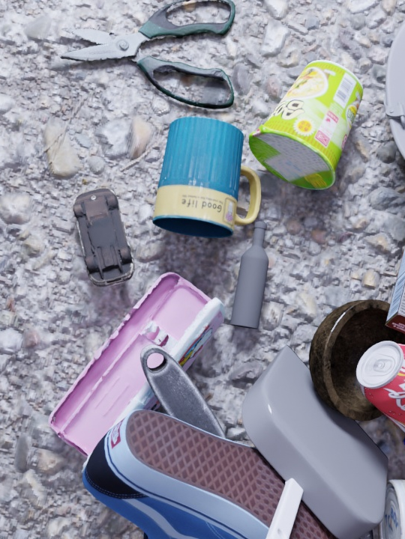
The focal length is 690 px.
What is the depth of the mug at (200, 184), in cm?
71.3
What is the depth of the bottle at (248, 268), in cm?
72.4
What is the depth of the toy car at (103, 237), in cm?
71.1
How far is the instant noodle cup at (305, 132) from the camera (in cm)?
72.2
